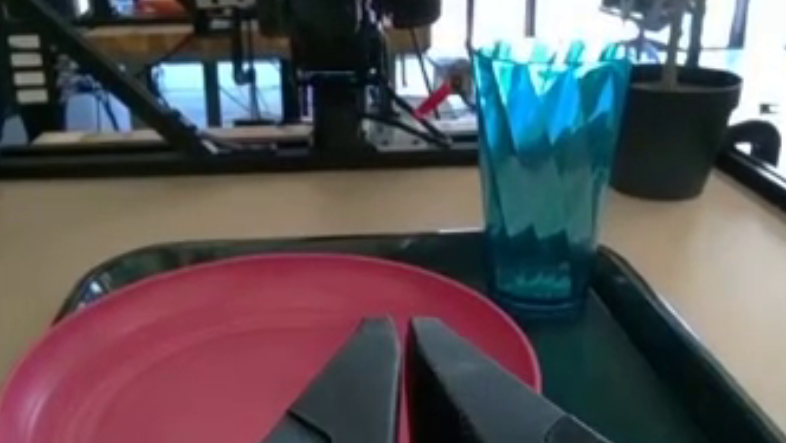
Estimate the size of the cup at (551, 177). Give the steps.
Actual size: about 16.4 cm
Endpoints: (551, 46), (551, 316)
Apparent size = 316 - 46 = 270 px
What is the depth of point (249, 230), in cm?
64.9
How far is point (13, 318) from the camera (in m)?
0.512
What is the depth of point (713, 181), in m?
0.732
